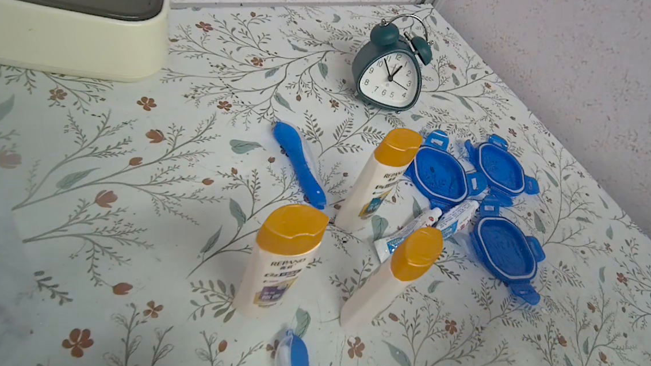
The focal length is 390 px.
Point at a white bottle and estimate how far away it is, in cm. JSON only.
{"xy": [395, 151], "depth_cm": 31.4}
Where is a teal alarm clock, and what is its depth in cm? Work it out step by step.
Position in the image: (387, 60)
Edge pixels: (360, 48), (420, 69)
Size in pixels = √((420 − 360)² + (69 − 48)²) = 64 px
True size ≈ 7.9 cm
Depth = focal length × true size ÷ size in pixels = 390 × 7.9 ÷ 64 = 48.1 cm
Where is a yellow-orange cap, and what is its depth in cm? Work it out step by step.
Position in the image: (292, 231)
Edge pixels: (266, 219), (320, 241)
Size in pixels = √((320 − 266)² + (241 − 219)²) = 58 px
True size ≈ 3.4 cm
Depth = focal length × true size ÷ size in pixels = 390 × 3.4 ÷ 58 = 22.9 cm
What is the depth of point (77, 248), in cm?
27.9
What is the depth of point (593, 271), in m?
0.506
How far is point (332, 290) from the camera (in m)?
0.342
